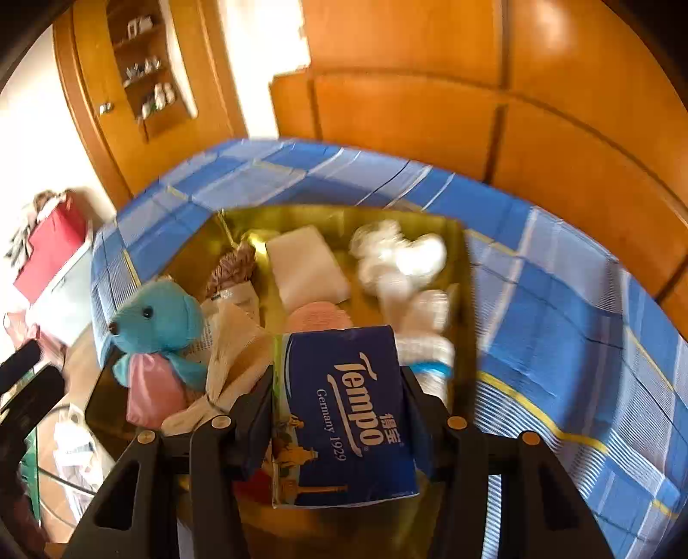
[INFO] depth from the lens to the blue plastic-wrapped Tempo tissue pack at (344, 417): 0.089m
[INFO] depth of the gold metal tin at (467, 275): 0.174m
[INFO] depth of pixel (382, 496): 0.072m
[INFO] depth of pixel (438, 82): 0.276m
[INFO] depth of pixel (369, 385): 0.096m
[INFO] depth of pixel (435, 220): 0.219m
